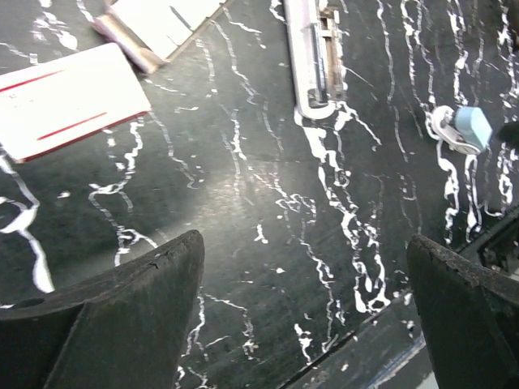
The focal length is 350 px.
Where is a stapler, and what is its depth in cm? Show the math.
Location: (312, 19)
Edge pixels: (291, 61), (341, 55)
Size in pixels = sqrt((341 - 291)^2 + (61 - 55)^2) = 50 px
Physical size: about 3.6 cm
Distance = focal length * physical size / size in pixels = 350 * 3.6 / 50 = 25.2 cm
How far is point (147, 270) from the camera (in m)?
0.098
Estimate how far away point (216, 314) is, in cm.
25.2
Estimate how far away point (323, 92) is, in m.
0.252
